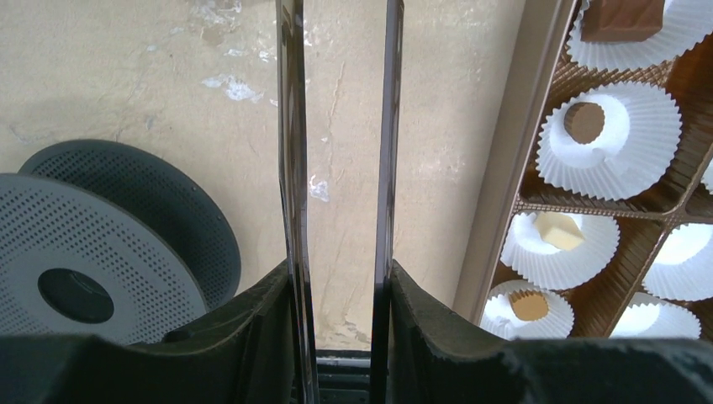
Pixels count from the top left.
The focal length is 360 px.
pixel x=536, y=216 further from lens than pixel x=520, y=82 Answer: Yes.
At what distance from the camera does the grey perforated spool at x=76, y=253 appear (cm)? Round it. Answer: 24 centimeters from the camera.
Which one's nearer, pixel x=658, y=289 or pixel x=446, y=61? Answer: Pixel x=446, y=61 is nearer.
Tell me which of pixel x=581, y=276 and pixel x=636, y=141 is more distant from the lens. Answer: Pixel x=581, y=276, I'd say.
